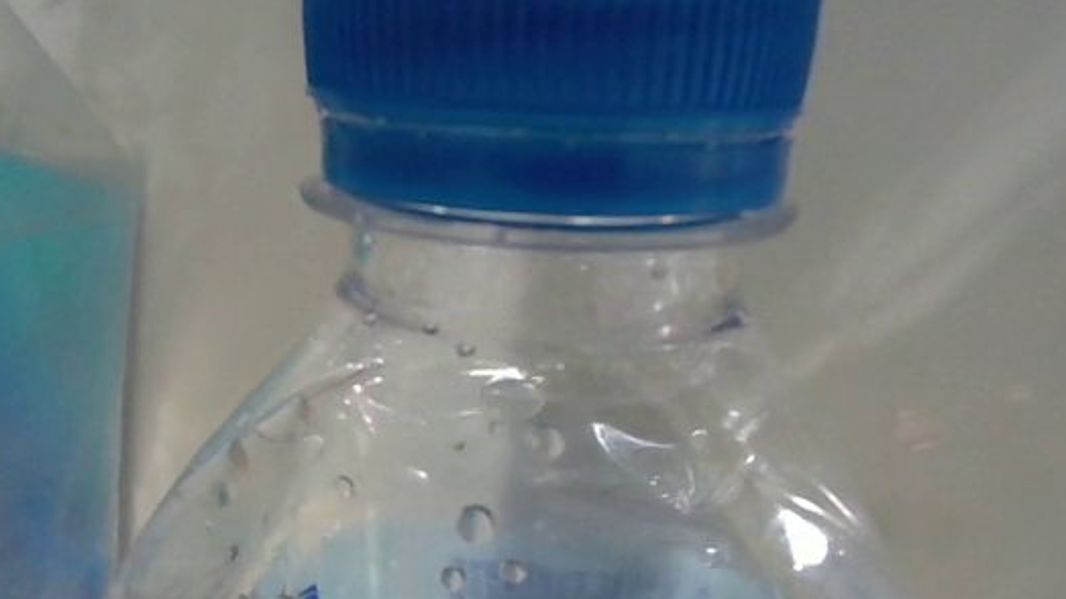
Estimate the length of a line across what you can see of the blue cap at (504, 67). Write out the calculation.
True size ≈ 5.4 cm
Opposite edges: (308, 67), (808, 67)
Size in pixels = 808 − 308 = 500 px
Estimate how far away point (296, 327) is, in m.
0.105
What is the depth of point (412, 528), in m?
0.095
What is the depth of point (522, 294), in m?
0.095
